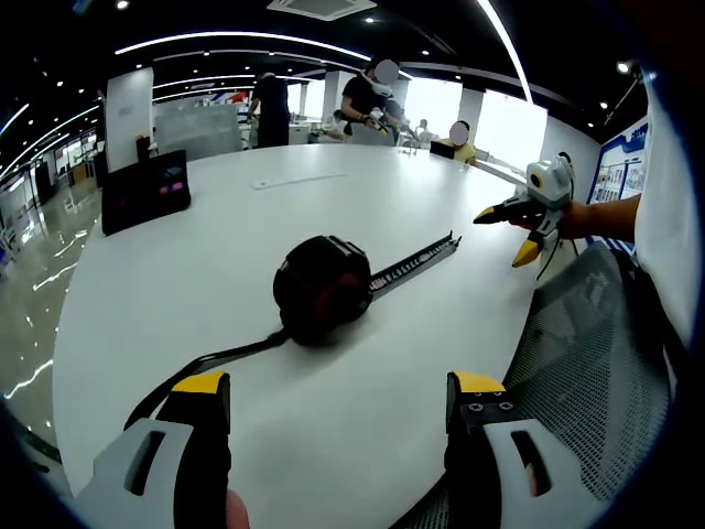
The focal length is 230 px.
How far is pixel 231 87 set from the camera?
4339 millimetres

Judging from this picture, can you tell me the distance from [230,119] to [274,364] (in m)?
1.31

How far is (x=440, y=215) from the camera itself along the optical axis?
0.52m

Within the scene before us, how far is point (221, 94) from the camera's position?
437.6 cm

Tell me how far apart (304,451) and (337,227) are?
33.9 centimetres

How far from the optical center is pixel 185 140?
0.81 metres

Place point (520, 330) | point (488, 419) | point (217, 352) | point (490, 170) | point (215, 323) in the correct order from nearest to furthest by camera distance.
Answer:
point (488, 419)
point (217, 352)
point (215, 323)
point (520, 330)
point (490, 170)

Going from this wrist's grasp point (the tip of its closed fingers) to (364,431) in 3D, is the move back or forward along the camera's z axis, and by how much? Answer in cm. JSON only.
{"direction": "forward", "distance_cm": 3.5}

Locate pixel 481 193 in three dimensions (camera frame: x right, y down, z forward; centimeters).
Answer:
(57.5, -32.1, 84.3)

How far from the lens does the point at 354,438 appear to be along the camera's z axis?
5.73 inches

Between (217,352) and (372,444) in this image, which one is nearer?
(372,444)

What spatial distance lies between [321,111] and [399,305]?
6.83 metres

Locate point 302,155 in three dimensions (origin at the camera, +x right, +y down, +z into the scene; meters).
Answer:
(-0.191, -0.478, 0.899)

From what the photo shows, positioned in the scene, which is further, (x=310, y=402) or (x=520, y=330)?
(x=520, y=330)

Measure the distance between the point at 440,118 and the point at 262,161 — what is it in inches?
222.90

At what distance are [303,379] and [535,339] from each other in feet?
0.97

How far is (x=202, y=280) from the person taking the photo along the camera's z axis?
0.843 ft

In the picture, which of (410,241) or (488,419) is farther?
(410,241)

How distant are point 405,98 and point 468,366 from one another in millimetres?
6687

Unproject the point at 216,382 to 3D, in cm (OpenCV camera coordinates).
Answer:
(-6.2, 5.4, 8.9)

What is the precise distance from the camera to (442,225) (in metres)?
0.47

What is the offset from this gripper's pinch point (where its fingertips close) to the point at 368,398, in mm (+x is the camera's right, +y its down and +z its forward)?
(14, 51, 59)

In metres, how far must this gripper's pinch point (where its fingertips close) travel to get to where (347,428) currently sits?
0.07

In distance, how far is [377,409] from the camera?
167mm

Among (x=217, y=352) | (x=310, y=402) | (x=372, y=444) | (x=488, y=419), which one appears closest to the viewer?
(x=488, y=419)

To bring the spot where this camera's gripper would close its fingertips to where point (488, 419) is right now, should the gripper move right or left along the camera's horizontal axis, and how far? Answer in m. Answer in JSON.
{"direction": "right", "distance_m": 0.050}

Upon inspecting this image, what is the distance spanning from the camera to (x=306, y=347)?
20.6 centimetres
